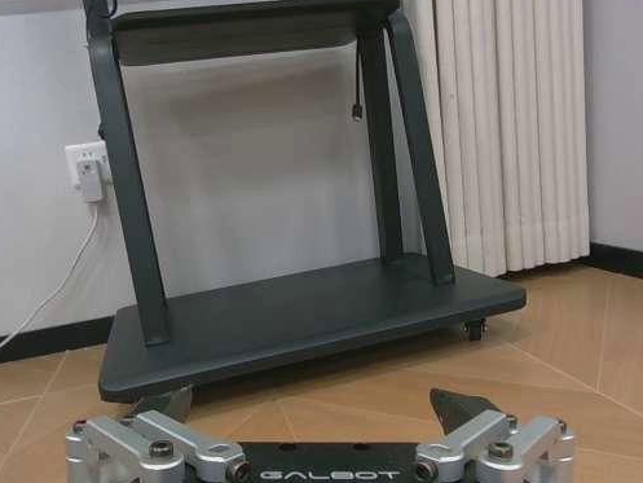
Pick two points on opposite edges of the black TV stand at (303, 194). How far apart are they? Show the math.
Physical span ~ 55.4 cm
Edges: (293, 0), (313, 358)
Apparent span = sqrt((313 - 293)**2 + (358 - 0)**2) = 359 px
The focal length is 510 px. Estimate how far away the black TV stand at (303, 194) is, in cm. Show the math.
Distance from the camera = focal length * physical span / apparent span = 510 * 55.4 / 359 = 78.7 cm
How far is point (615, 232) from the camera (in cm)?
111.3
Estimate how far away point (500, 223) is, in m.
1.108
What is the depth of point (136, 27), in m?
0.754
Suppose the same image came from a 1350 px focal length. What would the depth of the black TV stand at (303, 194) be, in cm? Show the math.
Distance from the camera = focal length * physical span / apparent span = 1350 * 55.4 / 359 = 208.3 cm
